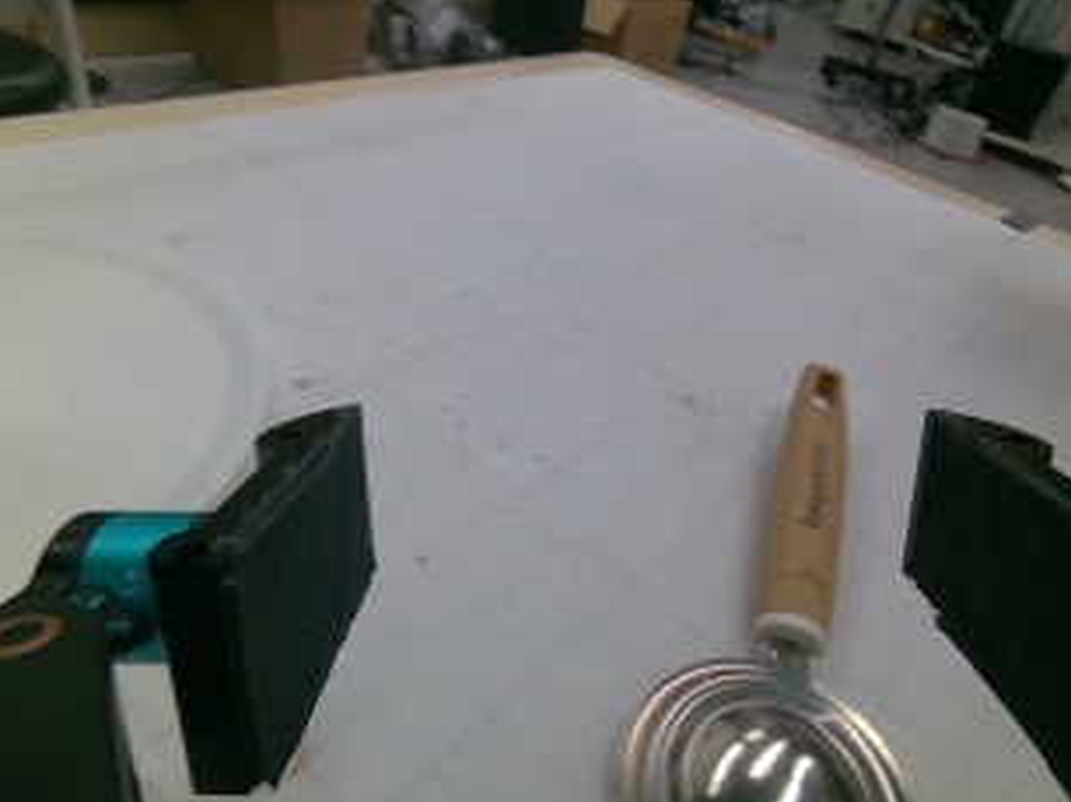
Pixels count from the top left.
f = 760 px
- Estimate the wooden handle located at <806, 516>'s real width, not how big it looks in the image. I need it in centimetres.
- about 2.2 cm
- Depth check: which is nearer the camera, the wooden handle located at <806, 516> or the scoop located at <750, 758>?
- the scoop
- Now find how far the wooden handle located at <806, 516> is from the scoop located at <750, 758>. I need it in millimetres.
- about 74 mm
